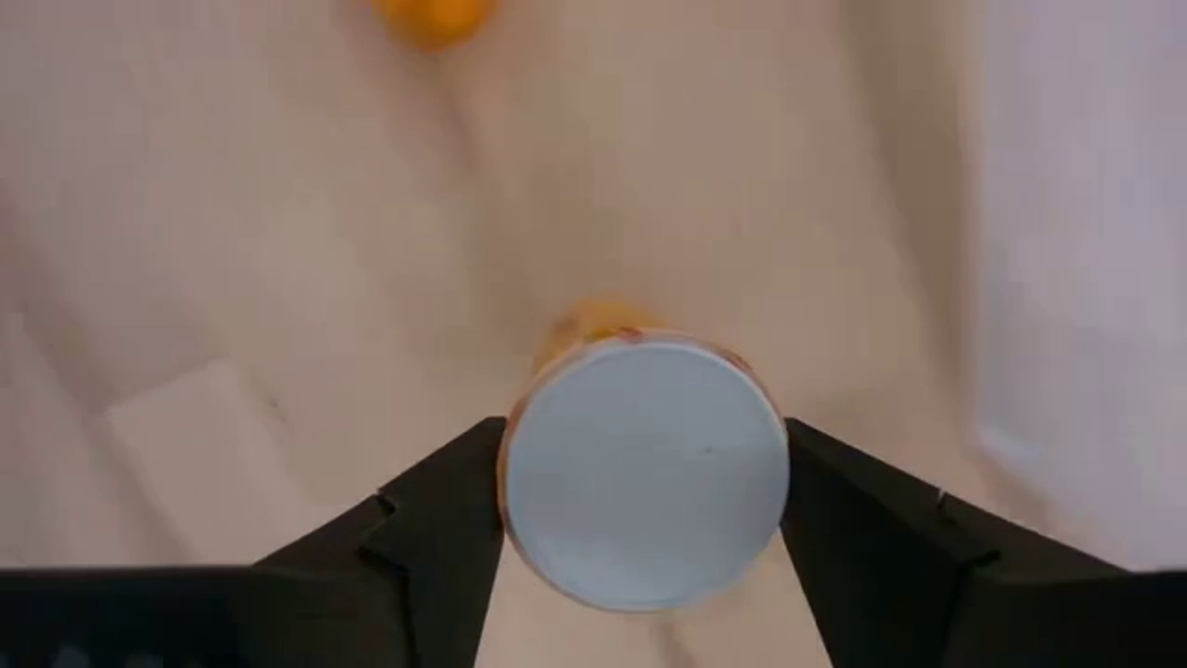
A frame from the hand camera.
Q1. How much is the width of the white cap? A rough figure will do. Write numbers in words.
A1. Four centimetres

Q2. Camera distance of the white cap? A rough figure will do. Write numbers in words.
A2. Nine centimetres

